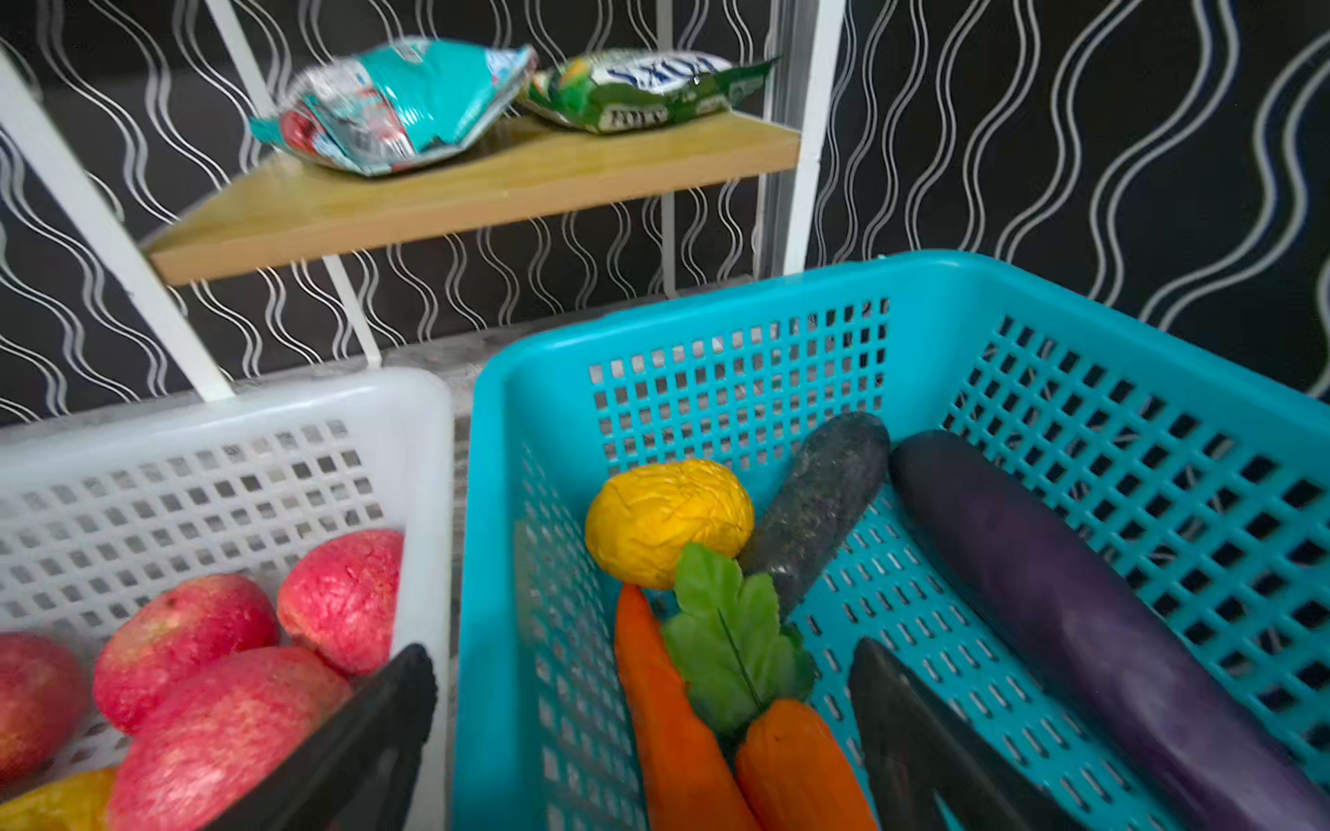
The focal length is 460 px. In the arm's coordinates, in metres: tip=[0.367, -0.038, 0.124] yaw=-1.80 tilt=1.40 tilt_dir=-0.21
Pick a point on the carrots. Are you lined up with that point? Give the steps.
Carrots: at (670, 719)
Where the gripper would land if it went straight down: (659, 806)
Error right in the image ≈ 0.004 m
Error up in the image ≈ 0.022 m
Image right, in the arm's axes = (cos(yaw), sin(yaw)) = (cos(-1.80), sin(-1.80)) = (-0.227, -0.974)
Image up, in the arm's axes = (-sin(yaw), cos(yaw)) = (0.974, -0.227)
Move = error right × image right + error up × image up = 0.004 × (-0.227, -0.974) + 0.022 × (0.974, -0.227) = (0.021, -0.009) m
New position = tip + move = (0.367, -0.038) + (0.021, -0.009) = (0.388, -0.047) m
Distance to move = √(0.021² + (-0.009)²) = 0.023 m
Lined up (within 0.02 m)? 0.023 ≥ 0.02, so no
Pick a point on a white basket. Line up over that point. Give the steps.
White basket: at (216, 432)
Where the gripper would land if it went straight down: (659, 806)
Error right in the image ≈ -0.180 m
Error up in the image ≈ 0.107 m
Image right, in the arm's axes = (cos(yaw), sin(yaw)) = (cos(-1.80), sin(-1.80)) = (-0.227, -0.974)
Image up, in the arm's axes = (-sin(yaw), cos(yaw)) = (0.974, -0.227)
Move = error right × image right + error up × image up = -0.180 × (-0.227, -0.974) + 0.107 × (0.974, -0.227) = (0.145, 0.151) m
New position = tip + move = (0.367, -0.038) + (0.145, 0.151) = (0.512, 0.113) m
Distance to move = √(0.145² + 0.151²) = 0.209 m
Lined up to begin with (within 0.02 m)? 0.209 ≥ 0.02, so no
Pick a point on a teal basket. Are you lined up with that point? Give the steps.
Teal basket: at (925, 338)
Where the gripper would land if it went straight down: (659, 806)
Error right in the image ≈ 0.156 m
Error up in the image ≈ 0.180 m
Image right, in the arm's axes = (cos(yaw), sin(yaw)) = (cos(-1.80), sin(-1.80)) = (-0.227, -0.974)
Image up, in the arm's axes = (-sin(yaw), cos(yaw)) = (0.974, -0.227)
Move = error right × image right + error up × image up = 0.156 × (-0.227, -0.974) + 0.180 × (0.974, -0.227) = (0.140, -0.193) m
New position = tip + move = (0.367, -0.038) + (0.140, -0.193) = (0.507, -0.231) m
Distance to move = √(0.140² + (-0.193)²) = 0.238 m
Lined up (within 0.02 m)? 0.238 ≥ 0.02, so no
